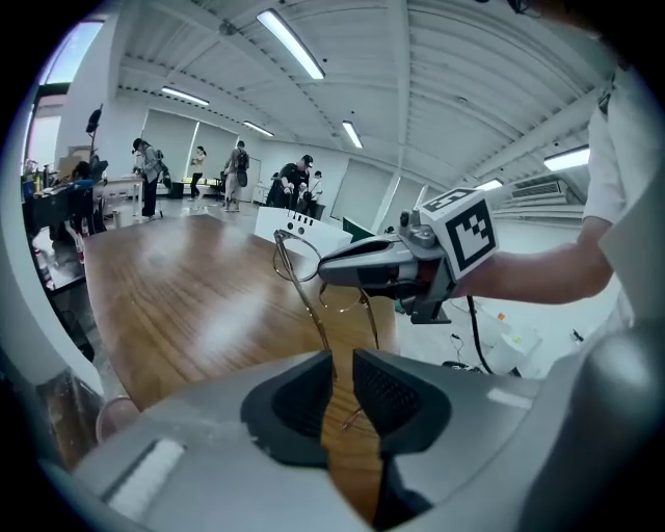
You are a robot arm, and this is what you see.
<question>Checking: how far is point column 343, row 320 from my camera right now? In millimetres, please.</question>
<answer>That's 357 millimetres.</answer>
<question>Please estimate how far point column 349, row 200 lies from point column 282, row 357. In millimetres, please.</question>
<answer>It comes to 4802 millimetres.</answer>
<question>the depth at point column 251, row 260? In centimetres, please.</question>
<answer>Close to 45.1 centimetres.</answer>
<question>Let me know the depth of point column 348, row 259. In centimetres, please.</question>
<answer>It's 17.6 centimetres away.</answer>
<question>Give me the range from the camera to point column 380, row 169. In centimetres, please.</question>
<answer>Looks like 402.1 centimetres.</answer>
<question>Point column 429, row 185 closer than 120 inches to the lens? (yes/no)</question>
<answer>no</answer>
